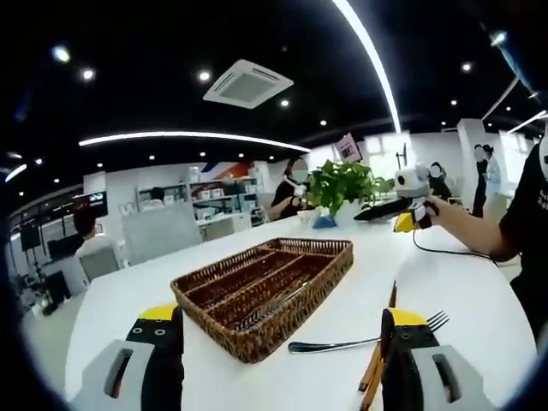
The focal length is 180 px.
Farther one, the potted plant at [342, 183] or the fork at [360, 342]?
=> The potted plant
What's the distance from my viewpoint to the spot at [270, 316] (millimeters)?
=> 182 millimeters
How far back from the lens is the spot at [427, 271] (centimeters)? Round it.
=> 27 centimeters
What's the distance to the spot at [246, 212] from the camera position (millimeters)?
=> 3209 millimeters
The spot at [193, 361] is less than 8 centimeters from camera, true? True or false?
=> False
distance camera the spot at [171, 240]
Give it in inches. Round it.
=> 33 inches
